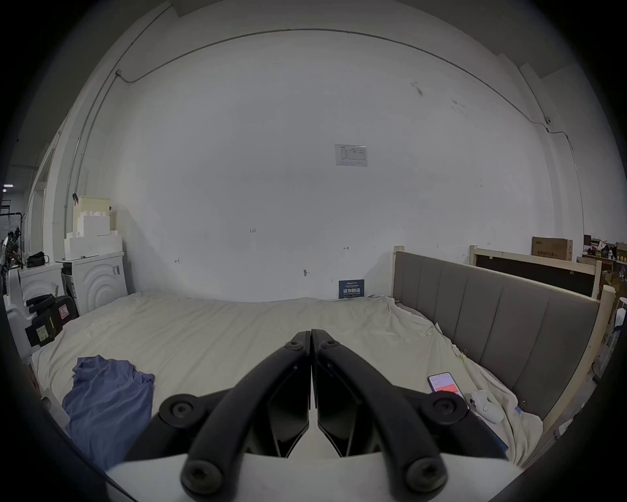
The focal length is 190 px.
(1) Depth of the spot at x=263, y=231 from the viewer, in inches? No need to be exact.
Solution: 46 inches, roughly.
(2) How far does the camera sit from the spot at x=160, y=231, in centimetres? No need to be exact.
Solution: Somewhere near 112 centimetres.
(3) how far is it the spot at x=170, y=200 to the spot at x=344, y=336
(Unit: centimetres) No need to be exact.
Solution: The distance is about 147 centimetres.
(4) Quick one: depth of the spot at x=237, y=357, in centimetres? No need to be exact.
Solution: The depth is 55 centimetres.
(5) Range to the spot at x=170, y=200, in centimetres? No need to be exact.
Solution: 110 centimetres, roughly.
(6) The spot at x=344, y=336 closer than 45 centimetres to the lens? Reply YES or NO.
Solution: NO.
